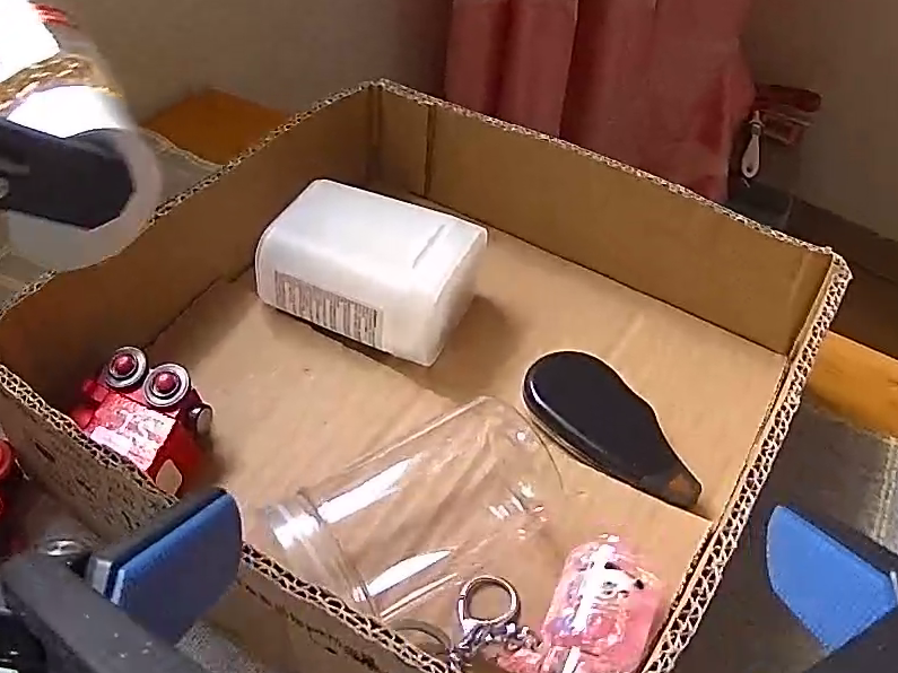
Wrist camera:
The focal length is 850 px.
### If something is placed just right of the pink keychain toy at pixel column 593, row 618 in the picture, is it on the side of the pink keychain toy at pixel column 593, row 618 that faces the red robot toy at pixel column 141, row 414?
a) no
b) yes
a) no

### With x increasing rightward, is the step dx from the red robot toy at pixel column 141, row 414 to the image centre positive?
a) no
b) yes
b) yes

